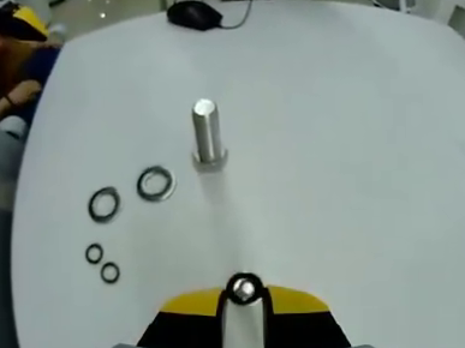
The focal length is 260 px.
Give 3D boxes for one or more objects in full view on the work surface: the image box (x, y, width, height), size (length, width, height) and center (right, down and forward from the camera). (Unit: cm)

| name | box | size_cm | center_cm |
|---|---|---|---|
| silver metal bolt | [192, 98, 35, 72] | [2.5, 1.7, 6.8] | [-2.0, -2.9, 21.0] |

